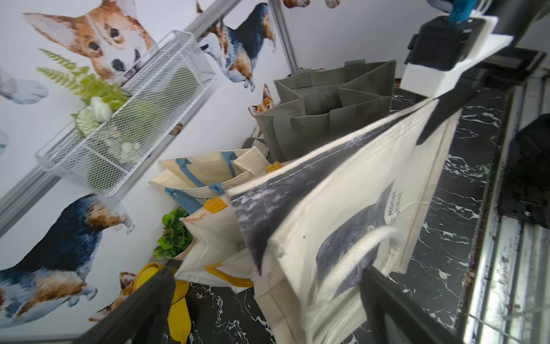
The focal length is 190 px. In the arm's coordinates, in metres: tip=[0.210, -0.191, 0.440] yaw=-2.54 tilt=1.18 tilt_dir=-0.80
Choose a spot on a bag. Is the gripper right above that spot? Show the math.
Bag: pixel (354, 91)
Where the gripper would land: (346, 318)
Offset right in the image ≈ 0.111 m
Offset up in the image ≈ 0.300 m
Image right, in the arm's axes = (cos(yaw), sin(yaw)) = (cos(-2.54), sin(-2.54)) = (-0.824, -0.566)
Image up, in the arm's axes = (-sin(yaw), cos(yaw)) = (0.566, -0.824)
Move = offset right × image right + offset up × image up = 0.111 × (-0.824, -0.566) + 0.300 × (0.566, -0.824) = (0.078, -0.310) m
Target = tip + move = (0.210, -0.191) + (0.078, -0.310) = (0.288, -0.501) m
Length of the move = √(0.078² + (-0.310)²) = 0.320 m
Lined up (within 0.02 m)? 0.320 ≥ 0.02, so no
